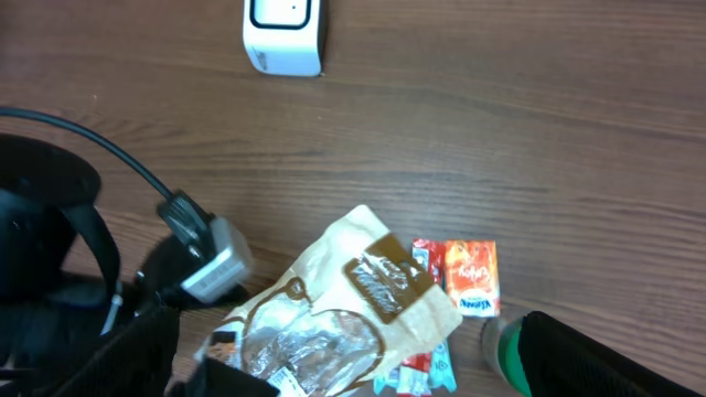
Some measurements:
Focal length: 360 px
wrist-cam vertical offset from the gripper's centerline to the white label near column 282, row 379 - 24.1 cm down.
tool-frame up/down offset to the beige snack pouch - 20.3 cm down.
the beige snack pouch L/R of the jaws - Left.
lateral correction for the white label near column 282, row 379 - Left.
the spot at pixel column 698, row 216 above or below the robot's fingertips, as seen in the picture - Above.
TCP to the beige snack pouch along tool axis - 19.5 cm.
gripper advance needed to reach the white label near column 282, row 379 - 17.4 cm.
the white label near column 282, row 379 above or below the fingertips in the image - Below.
